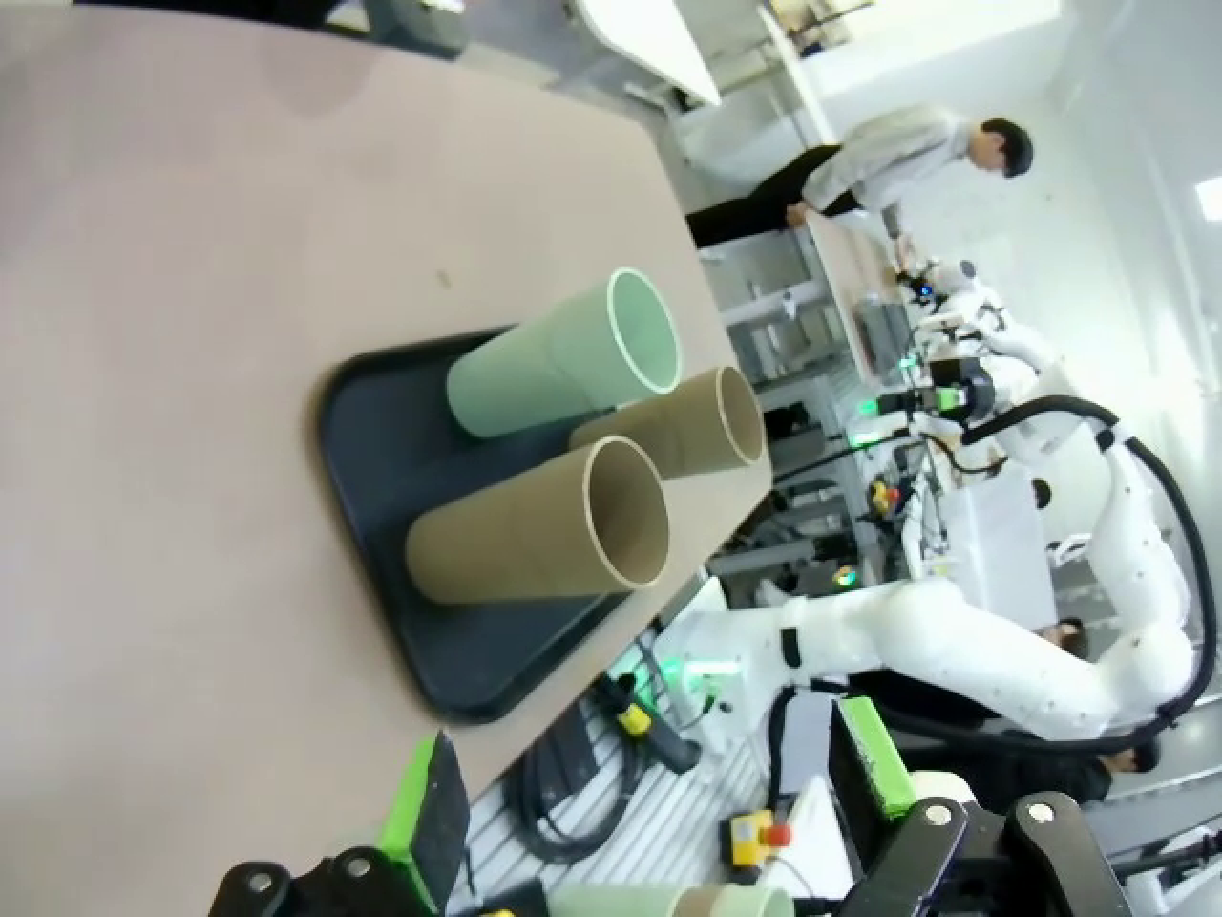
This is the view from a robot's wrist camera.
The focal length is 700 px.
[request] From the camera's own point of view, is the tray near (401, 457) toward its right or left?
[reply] left
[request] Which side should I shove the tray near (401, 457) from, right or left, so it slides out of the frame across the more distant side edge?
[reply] left
